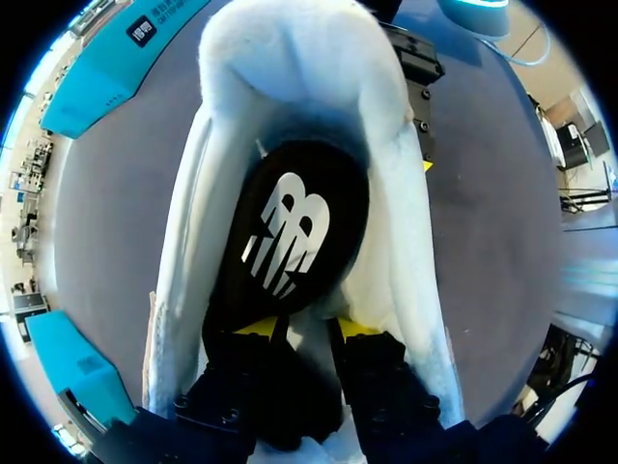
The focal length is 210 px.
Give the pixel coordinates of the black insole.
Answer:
(291, 233)

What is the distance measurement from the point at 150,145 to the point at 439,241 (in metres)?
0.281

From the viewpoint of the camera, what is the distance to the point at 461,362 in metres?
0.120

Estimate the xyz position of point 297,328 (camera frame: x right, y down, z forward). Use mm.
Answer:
(-7, 64, 133)

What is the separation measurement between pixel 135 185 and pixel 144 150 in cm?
3.9

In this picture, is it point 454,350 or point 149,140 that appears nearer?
point 454,350

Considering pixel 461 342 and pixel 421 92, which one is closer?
pixel 421 92

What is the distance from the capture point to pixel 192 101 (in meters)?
0.148

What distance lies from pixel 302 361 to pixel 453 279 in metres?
0.130

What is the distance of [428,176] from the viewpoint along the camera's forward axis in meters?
0.129

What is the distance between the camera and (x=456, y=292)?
125 millimetres

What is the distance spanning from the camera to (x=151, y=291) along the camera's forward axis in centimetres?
14.4

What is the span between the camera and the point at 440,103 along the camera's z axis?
0.424 ft

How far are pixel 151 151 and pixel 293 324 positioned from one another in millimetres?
212

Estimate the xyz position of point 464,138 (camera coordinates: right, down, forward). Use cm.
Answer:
(14.2, -8.8, 12.7)

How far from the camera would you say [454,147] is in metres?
0.128

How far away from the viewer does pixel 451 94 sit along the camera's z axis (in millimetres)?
128

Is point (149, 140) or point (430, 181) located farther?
point (149, 140)
